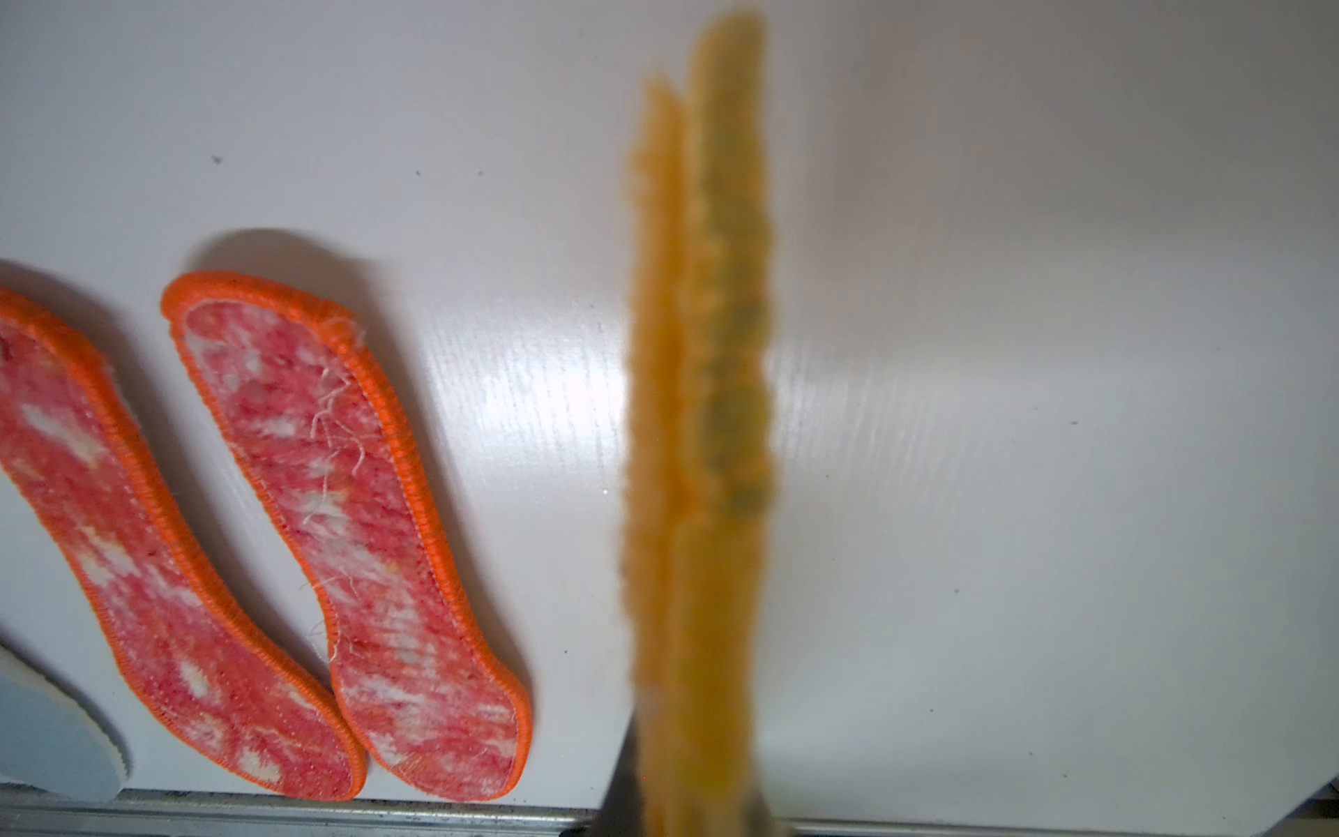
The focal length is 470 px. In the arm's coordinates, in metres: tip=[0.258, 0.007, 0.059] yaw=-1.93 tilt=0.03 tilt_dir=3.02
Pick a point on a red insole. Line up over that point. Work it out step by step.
Red insole: pixel (286, 373)
Spot straight below the gripper: (682, 495)
Error right in the picture ≈ -0.102 m
Error up in the picture ≈ 0.041 m
Picture right, in the arm's axes = (cos(yaw), sin(yaw)) = (cos(-1.93), sin(-1.93)) = (-0.352, -0.936)
Picture up, in the arm's axes = (-sin(yaw), cos(yaw)) = (0.936, -0.352)
Move = error right * picture right + error up * picture up = -0.102 * (-0.352, -0.936) + 0.041 * (0.936, -0.352) = (0.074, 0.081) m
Goal = tip + move = (0.258, 0.007) + (0.074, 0.081) = (0.332, 0.088) m
Distance to move = sqrt(0.074^2 + 0.081^2) = 0.110 m
Lined up already (within 0.02 m)? 0.110 >= 0.02, so no
